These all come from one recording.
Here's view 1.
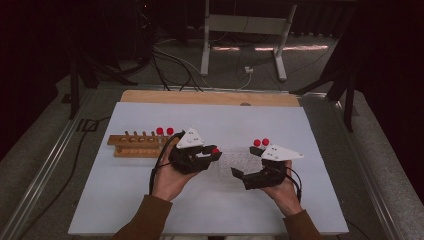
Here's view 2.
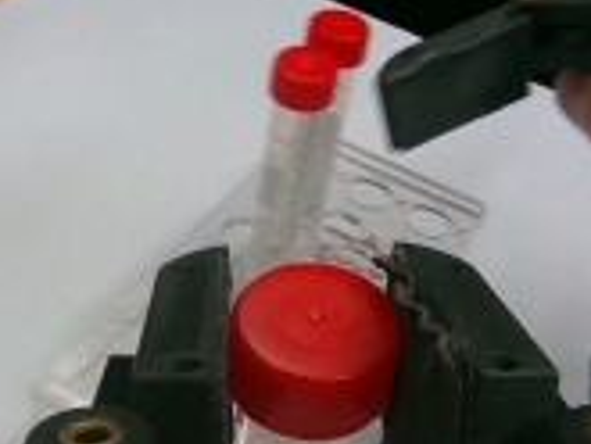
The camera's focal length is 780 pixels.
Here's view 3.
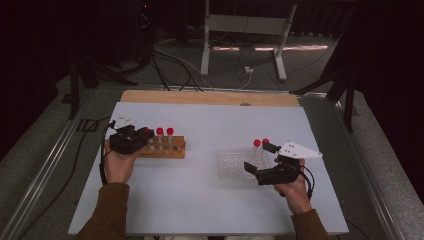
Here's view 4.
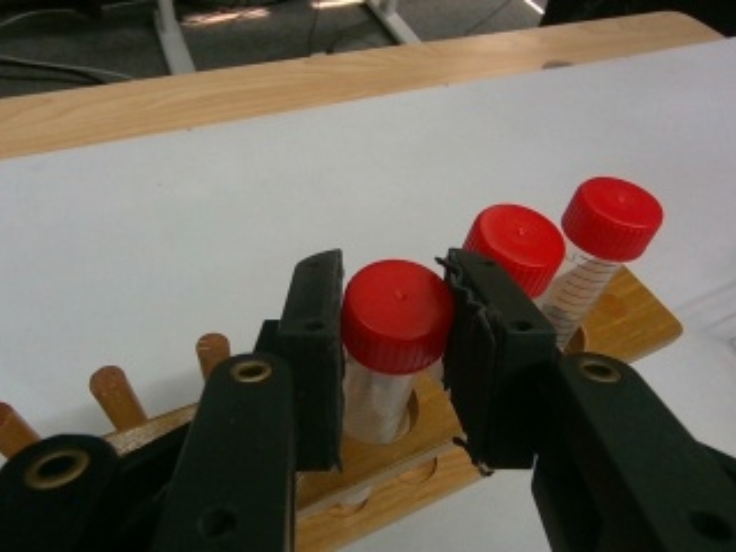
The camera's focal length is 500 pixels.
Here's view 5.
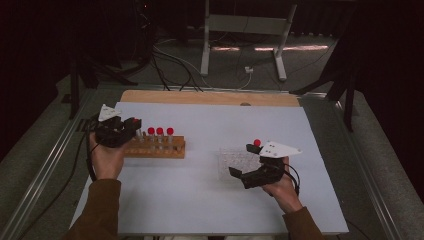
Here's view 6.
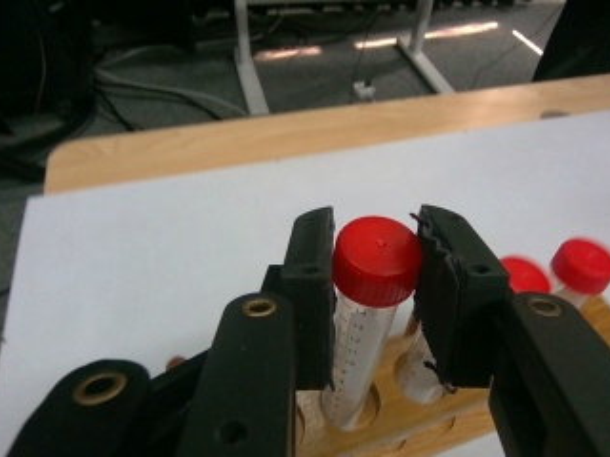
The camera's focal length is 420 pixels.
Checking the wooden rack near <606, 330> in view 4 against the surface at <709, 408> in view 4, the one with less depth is the wooden rack near <606, 330> in view 4.
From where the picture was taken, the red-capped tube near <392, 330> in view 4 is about 83 mm away.
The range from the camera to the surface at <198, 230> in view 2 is 362 mm.
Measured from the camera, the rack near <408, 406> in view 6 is 155 mm away.
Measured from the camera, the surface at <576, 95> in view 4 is 411 mm away.
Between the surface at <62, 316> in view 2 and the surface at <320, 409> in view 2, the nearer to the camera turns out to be the surface at <320, 409> in view 2.
